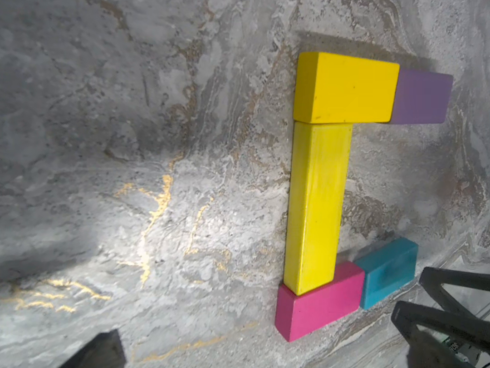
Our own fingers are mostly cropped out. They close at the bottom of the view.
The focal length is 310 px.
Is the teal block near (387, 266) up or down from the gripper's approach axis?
Down
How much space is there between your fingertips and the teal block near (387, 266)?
14.8 centimeters
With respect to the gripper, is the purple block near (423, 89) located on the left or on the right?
Right
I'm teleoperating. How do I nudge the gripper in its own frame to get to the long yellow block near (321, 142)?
2.8 centimeters to the right; 3.6 centimeters up; 7.8 centimeters forward
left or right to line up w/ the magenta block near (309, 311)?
Right
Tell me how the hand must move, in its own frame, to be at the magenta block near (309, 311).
2.6 centimeters to the right; 5.7 centimeters down; 6.4 centimeters forward
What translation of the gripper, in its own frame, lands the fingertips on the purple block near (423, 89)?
9.6 centimeters to the right; 5.0 centimeters up; 12.4 centimeters forward
